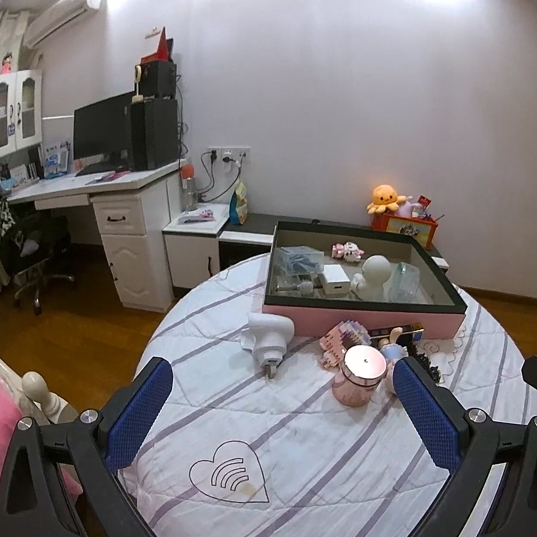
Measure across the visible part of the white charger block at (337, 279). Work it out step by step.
Physical size ≈ 4.6 cm
Edge pixels: (320, 279), (350, 279)
Size in pixels = 350 - 320 = 30 px
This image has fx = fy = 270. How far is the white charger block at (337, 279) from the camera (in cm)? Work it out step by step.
Distance from the camera = focal length · physical size / size in pixels = 270 · 4.6 / 30 = 41.4 cm
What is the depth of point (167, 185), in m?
1.209
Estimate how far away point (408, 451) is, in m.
0.201
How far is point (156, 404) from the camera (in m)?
0.087
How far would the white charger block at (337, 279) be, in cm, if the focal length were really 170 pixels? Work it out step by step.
Distance from the camera = focal length · physical size / size in pixels = 170 · 4.6 / 30 = 26.1 cm
